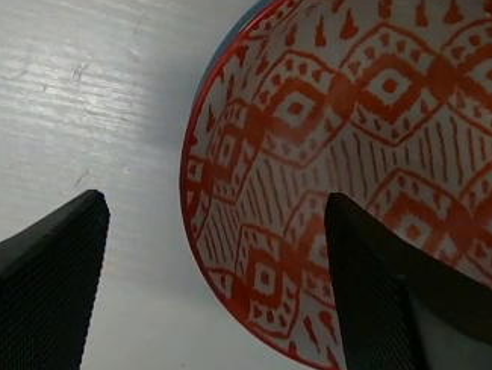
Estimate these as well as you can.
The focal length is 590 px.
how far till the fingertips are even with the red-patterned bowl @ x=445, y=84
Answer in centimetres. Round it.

about 5 centimetres

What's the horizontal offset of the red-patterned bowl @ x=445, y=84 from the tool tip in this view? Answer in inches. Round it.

right: 3 inches

